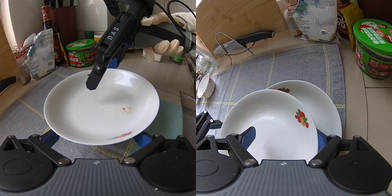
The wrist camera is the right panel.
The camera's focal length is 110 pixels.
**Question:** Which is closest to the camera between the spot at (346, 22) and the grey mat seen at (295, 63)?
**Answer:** The spot at (346, 22).

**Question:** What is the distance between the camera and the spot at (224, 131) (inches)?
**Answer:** It's about 6.3 inches away.

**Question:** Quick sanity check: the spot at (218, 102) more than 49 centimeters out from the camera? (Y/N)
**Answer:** N

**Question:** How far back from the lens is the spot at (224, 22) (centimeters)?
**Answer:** 24.5 centimeters.

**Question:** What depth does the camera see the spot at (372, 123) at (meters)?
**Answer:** It's about 0.158 meters away.

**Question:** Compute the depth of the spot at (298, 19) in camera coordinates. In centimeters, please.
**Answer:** Its depth is about 22.6 centimeters.

